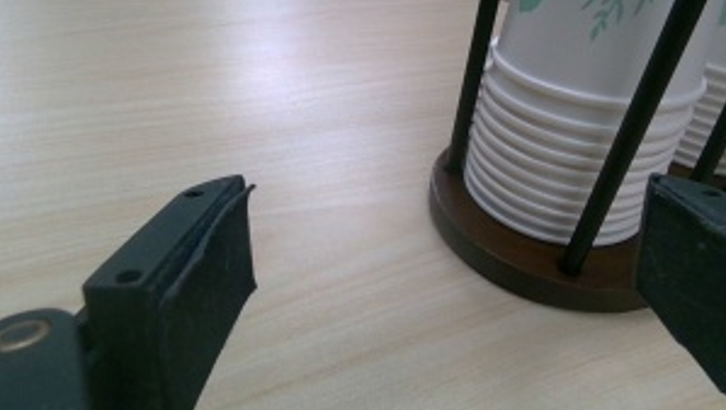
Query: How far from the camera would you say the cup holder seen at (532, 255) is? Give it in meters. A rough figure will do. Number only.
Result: 0.18
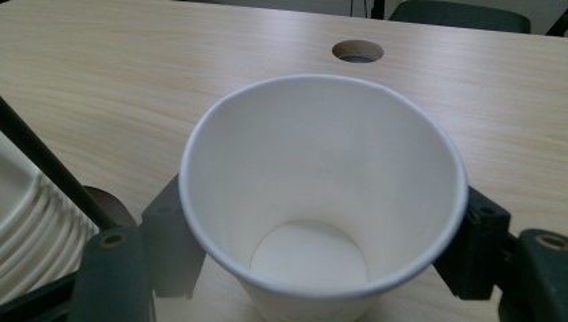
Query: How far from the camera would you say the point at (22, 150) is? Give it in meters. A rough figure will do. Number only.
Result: 0.10
